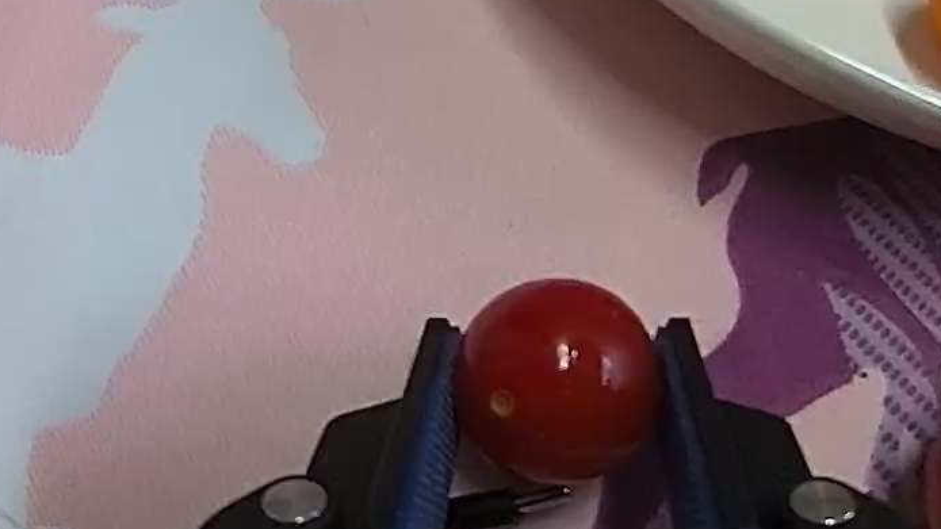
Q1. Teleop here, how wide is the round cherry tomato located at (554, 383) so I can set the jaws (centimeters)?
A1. Approximately 2.7 cm.

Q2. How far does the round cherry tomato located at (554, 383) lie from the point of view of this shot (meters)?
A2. Roughly 0.104 m.

